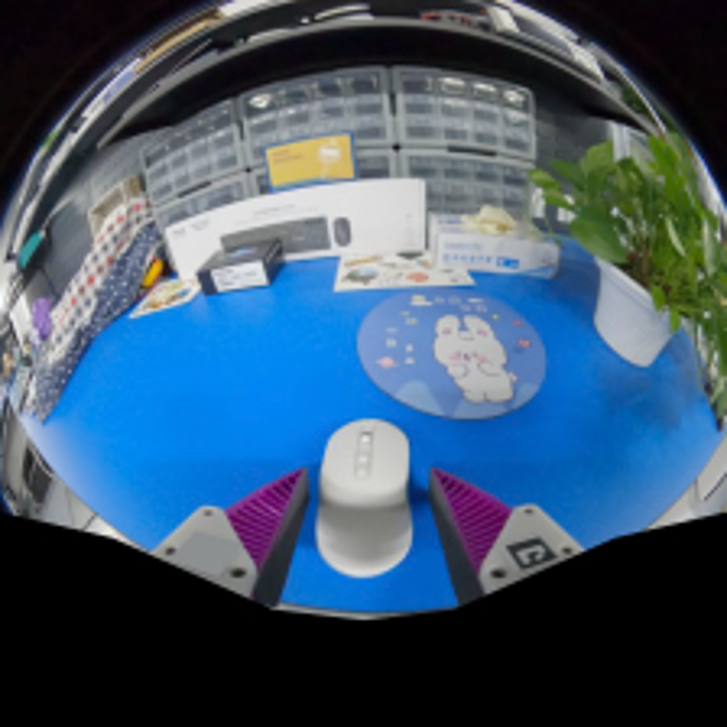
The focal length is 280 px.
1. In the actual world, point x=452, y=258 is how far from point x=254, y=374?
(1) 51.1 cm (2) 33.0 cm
2
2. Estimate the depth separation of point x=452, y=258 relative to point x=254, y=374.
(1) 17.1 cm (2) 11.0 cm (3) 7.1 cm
2
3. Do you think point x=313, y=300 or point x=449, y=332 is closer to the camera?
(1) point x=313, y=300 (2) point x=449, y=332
2
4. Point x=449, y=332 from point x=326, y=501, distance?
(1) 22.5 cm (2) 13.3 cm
1
